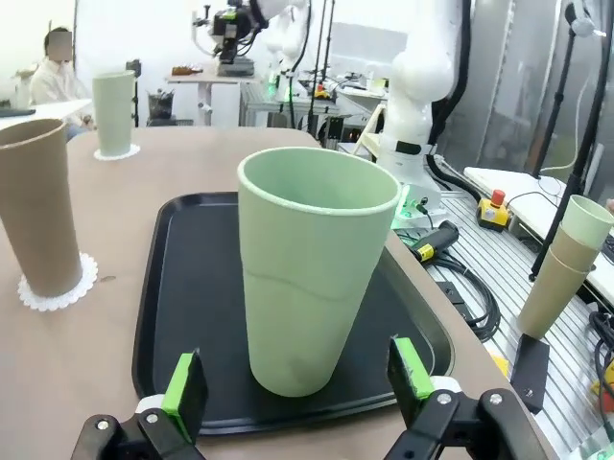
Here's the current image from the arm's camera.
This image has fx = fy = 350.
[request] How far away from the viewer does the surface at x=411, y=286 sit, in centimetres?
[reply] 34.6 centimetres
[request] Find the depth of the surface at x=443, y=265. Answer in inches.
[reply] 26.3 inches
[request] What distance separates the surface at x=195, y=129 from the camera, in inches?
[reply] 30.7 inches
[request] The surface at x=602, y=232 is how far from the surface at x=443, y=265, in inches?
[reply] 13.4 inches
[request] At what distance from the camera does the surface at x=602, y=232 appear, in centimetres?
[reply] 36.9 centimetres
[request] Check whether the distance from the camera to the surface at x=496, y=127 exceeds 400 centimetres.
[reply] no
